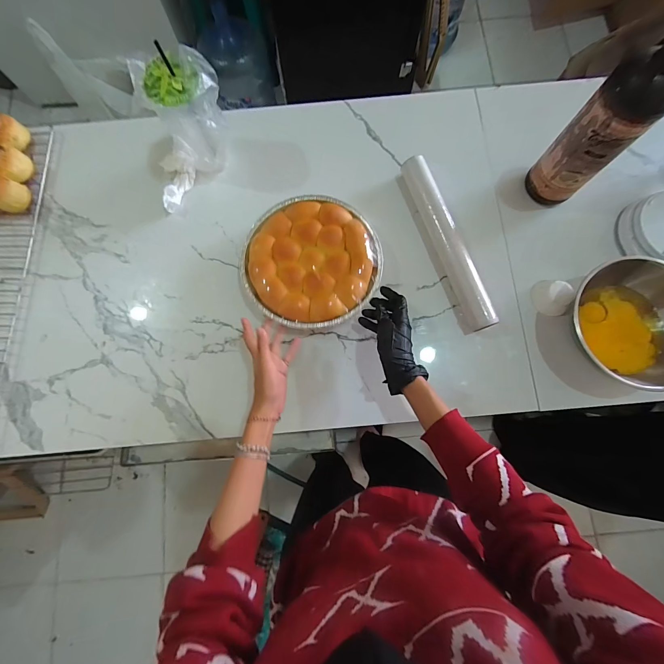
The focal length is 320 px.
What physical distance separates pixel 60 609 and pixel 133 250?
1.43 metres

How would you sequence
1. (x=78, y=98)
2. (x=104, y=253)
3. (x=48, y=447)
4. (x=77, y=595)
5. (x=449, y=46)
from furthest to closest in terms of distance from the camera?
(x=449, y=46) > (x=78, y=98) > (x=77, y=595) > (x=104, y=253) > (x=48, y=447)

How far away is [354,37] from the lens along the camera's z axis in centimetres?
116.0

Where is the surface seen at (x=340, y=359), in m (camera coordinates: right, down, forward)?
(0.014, 0.044, 0.528)

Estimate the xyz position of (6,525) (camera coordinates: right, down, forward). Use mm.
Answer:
(-1202, 713, 1197)

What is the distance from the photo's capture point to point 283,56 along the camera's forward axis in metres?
1.19

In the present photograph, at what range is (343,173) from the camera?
1.939 ft

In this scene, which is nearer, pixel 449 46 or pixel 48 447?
pixel 48 447

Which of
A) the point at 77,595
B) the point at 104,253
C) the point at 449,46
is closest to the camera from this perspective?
the point at 104,253

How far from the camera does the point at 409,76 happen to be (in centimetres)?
124.6

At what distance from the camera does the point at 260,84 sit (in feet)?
4.36

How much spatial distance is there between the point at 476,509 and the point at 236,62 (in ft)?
5.13

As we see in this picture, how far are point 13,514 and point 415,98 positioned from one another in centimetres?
182.8

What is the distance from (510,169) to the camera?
0.56 meters

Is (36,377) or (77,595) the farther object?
(77,595)

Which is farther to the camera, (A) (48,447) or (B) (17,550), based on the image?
(B) (17,550)

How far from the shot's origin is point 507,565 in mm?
288

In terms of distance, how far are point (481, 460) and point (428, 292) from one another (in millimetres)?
279

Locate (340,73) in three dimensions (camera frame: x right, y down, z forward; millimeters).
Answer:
(32, -995, 1249)

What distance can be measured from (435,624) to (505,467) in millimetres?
196

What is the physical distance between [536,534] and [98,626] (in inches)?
62.74

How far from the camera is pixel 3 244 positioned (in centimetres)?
57.3

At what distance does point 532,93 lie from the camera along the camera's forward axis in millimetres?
590
